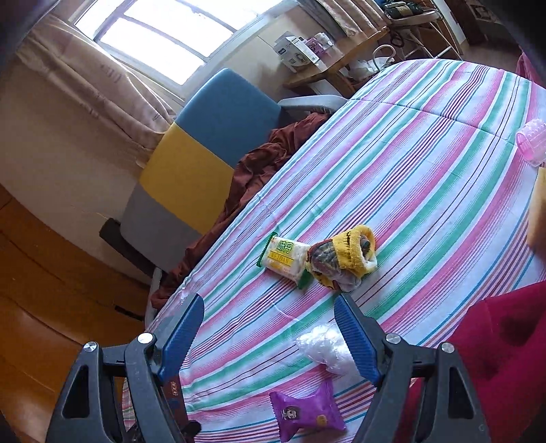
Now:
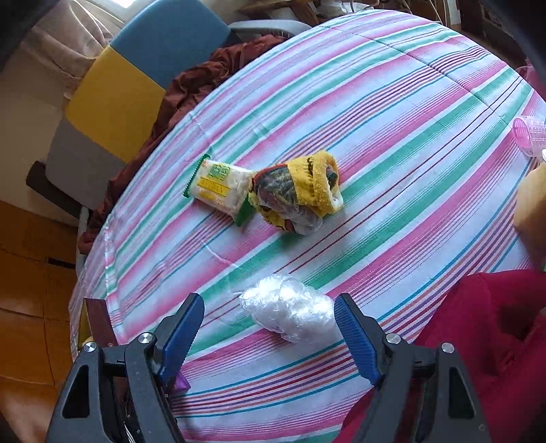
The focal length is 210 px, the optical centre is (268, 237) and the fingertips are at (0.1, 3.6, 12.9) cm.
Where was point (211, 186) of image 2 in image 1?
[278, 258]
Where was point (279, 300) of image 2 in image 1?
[325, 339]
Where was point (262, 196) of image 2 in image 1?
[314, 264]
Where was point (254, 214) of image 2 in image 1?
[312, 279]
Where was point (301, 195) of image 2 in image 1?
[342, 261]
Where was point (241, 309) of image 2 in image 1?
[298, 352]
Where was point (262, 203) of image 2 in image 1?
[314, 269]
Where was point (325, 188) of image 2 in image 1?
[358, 254]
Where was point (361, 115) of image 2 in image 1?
[391, 185]
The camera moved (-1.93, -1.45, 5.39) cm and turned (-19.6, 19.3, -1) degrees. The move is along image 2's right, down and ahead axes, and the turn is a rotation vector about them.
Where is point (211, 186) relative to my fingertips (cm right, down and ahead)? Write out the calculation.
Match in image 1: (278, 258)
Lens distortion: small
Corrected for the turn = (278, 258) rotated by (19.6, -19.3, 1) degrees = (204, 183)
Disparity in x = 204 - 211 = -7 px, too small to triangulate
Depth by eye ~ 22.2 cm
Right of the camera ~ -6.3 cm
Down from the camera ~ -5.7 cm
From the fingertips = (right, down, depth) - fingertips = (-6.3, -5.7, 22.2) - (0.1, 3.6, 12.9) = (-6.4, -9.3, 9.3) cm
Between the fingers? no
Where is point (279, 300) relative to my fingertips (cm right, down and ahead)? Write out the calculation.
Match in image 1: (325, 339)
Lens distortion: too large to triangulate
Depth by eye ~ 13.4 cm
Right of the camera = (x - centre x) * depth / focal length = (279 - 268) * 13.4 / 210 = 0.7 cm
Down from the camera = (y - centre y) * depth / focal length = (300 - 237) * 13.4 / 210 = 4.0 cm
From the fingertips = (right, down, depth) - fingertips = (0.7, 4.0, 13.4) - (0.1, 3.6, 12.9) = (0.6, 0.4, 0.5) cm
Between the fingers? yes
